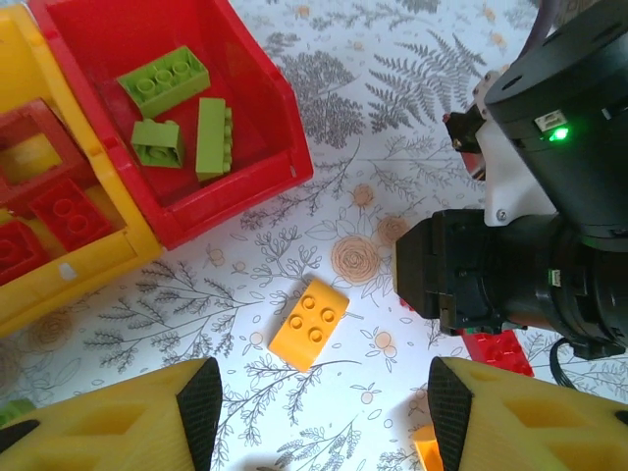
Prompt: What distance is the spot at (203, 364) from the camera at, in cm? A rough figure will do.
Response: Its depth is about 8 cm.

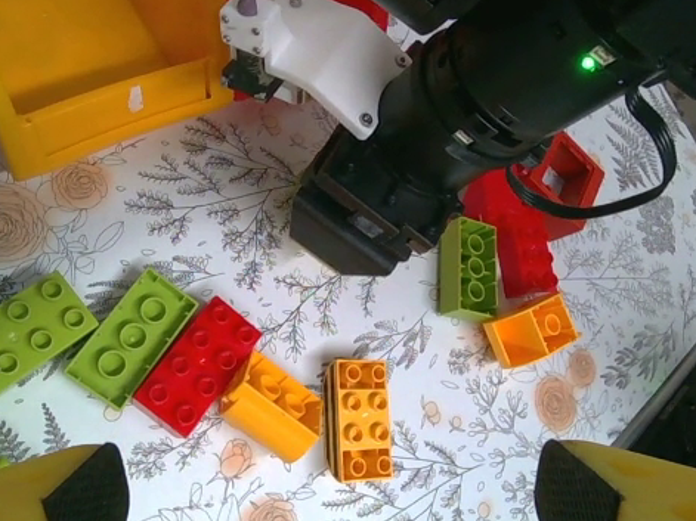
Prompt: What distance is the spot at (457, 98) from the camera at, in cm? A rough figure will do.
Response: Its depth is about 21 cm.

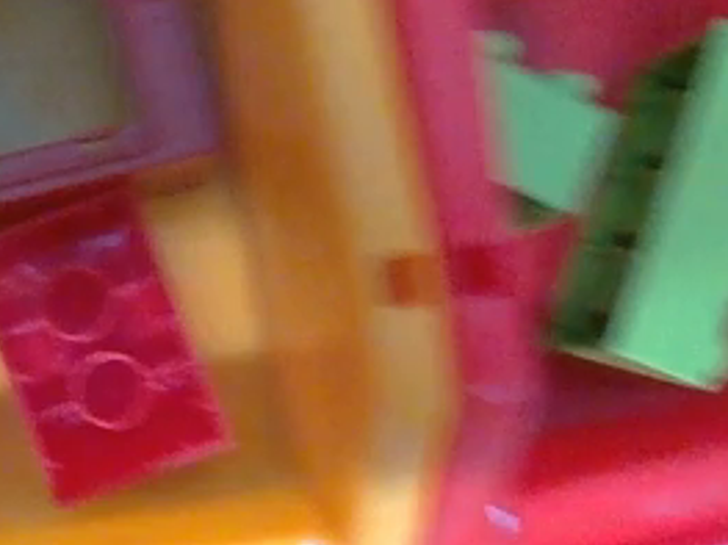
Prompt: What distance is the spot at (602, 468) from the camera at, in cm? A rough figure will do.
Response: Its depth is about 18 cm.

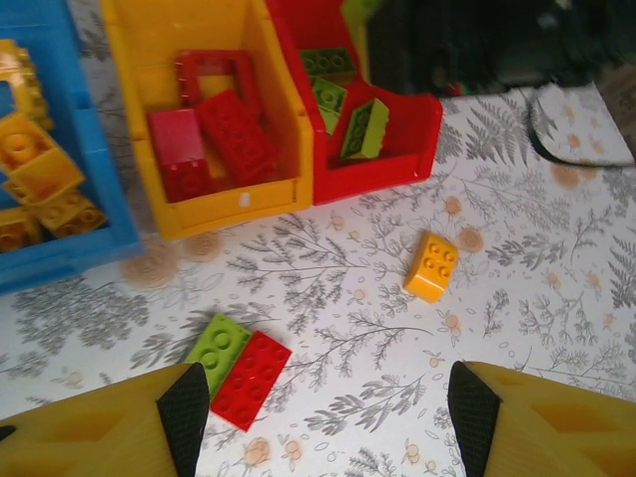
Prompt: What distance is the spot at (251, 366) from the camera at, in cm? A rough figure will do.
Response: Its depth is about 28 cm.

